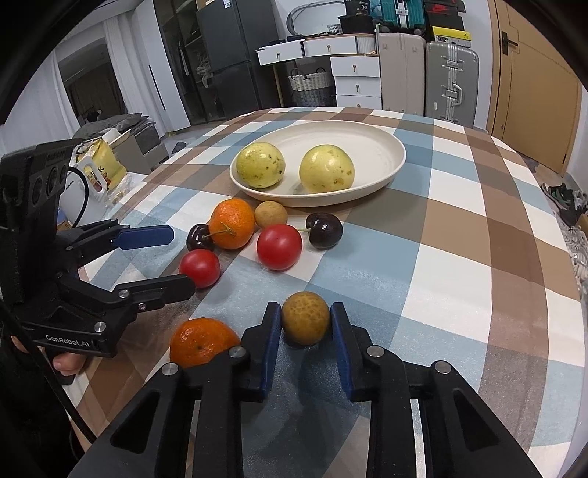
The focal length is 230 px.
Query: When the brownish round fruit at (305,311) is the comparison point, does the dark cherry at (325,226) sit closer to the camera or farther from it?
Result: Farther.
Query: Can you tell me if the dark cherry is too wide for a gripper that opens to 0.04 metres? Yes or no?
Result: No.
Query: Given a maximum jaw aperture of 0.08 metres, is the red tomato at (278,241) too wide to be grasped between the jaws? Yes or no?
Result: No.
Query: So to get the brownish round fruit at (305,311) to the small tan fruit at (270,213), are we moving it closer to the camera or farther from the camera?
Result: Farther.
Query: To be placed on the brownish round fruit at (305,311), does the small tan fruit at (270,213) have to go down or up in the frame?
Result: Down.
